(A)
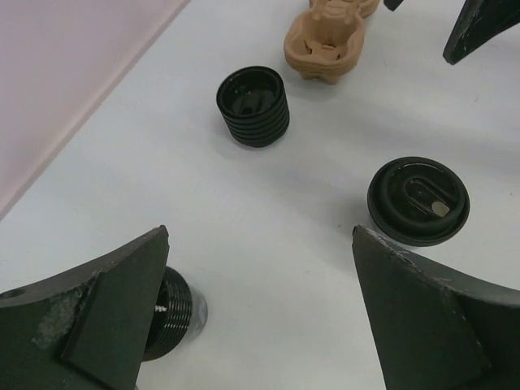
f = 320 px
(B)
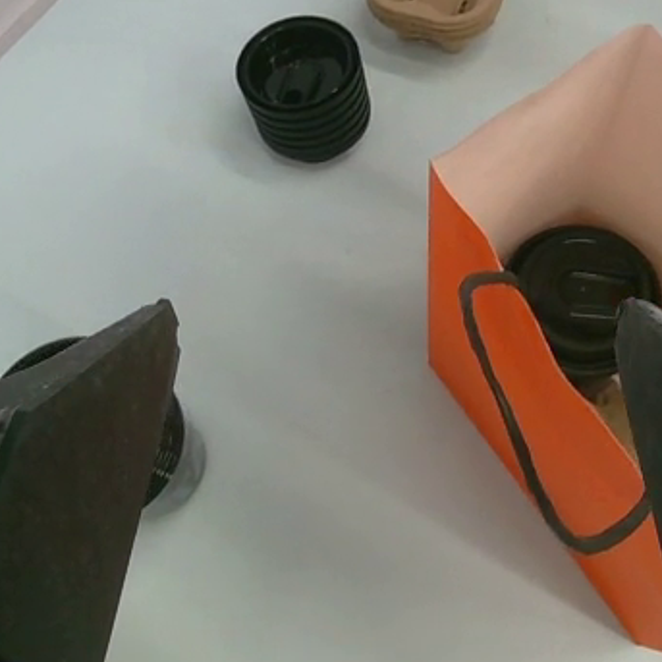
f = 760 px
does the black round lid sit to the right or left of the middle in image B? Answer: right
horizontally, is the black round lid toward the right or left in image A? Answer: right
